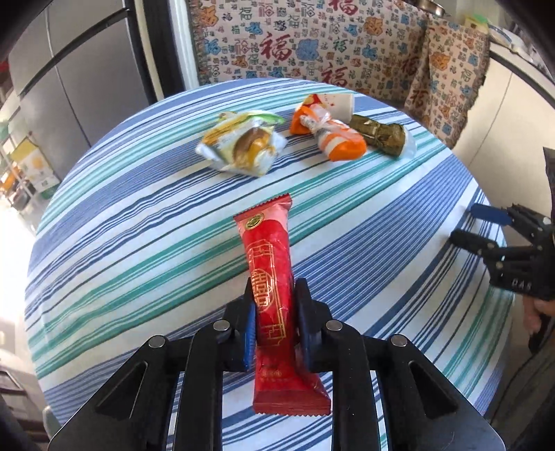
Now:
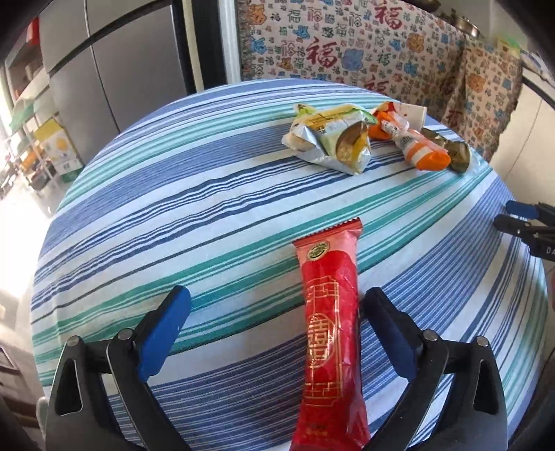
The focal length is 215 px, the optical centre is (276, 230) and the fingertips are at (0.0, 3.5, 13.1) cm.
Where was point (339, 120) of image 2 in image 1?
[232, 131]
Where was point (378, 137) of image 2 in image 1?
[298, 133]
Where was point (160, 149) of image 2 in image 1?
[109, 171]
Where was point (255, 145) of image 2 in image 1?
[181, 159]
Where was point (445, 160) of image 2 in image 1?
[361, 148]
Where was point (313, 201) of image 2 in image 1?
[215, 208]
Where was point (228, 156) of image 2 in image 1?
[157, 173]
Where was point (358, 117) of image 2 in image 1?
[250, 124]
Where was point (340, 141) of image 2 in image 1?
[236, 150]
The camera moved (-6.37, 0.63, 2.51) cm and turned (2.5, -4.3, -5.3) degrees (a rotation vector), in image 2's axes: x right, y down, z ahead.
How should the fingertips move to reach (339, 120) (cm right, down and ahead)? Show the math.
In image 1: (232, 131)
Lens distortion: too large to triangulate
Estimated depth ≈ 14.2 cm
Right of the camera ≈ 4.8 cm
Down from the camera ≈ -8.3 cm
Offset = (right, down, depth) - fingertips = (4.8, -8.3, 14.2) - (0.0, 3.5, 13.1) = (4.8, -11.8, 1.1) cm
Between the fingers? no
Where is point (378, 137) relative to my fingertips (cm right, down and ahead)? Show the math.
In image 1: (298, 133)
Lens distortion: too large to triangulate
Estimated depth ≈ 21.3 cm
Right of the camera ≈ 12.0 cm
Down from the camera ≈ -10.7 cm
Offset = (right, down, depth) - fingertips = (12.0, -10.7, 21.3) - (0.0, 3.5, 13.1) = (12.0, -14.2, 8.2) cm
Between the fingers? no
